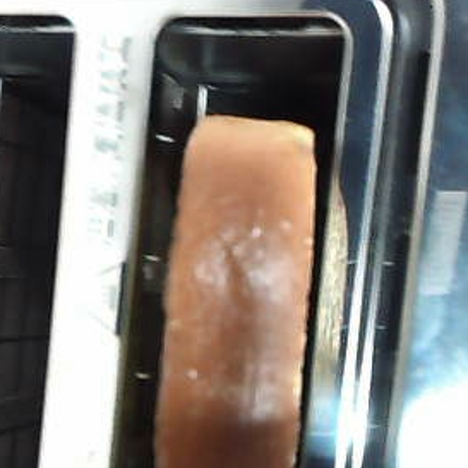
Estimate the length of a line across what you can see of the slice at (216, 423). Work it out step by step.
True size ≈ 1.7 cm
Edges: (156, 419), (298, 430)
Size in pixels = √((298 − 156)² + (430 − 419)²) = 142 px
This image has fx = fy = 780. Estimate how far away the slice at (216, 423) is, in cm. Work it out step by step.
Depth = focal length × true size / size in pixels = 780 × 1.7 / 142 = 9.3 cm
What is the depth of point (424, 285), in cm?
13.5
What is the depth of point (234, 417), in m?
0.089
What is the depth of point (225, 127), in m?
0.094
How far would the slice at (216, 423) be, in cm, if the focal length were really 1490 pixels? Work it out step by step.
Depth = focal length × true size / size in pixels = 1490 × 1.7 / 142 = 17.8 cm
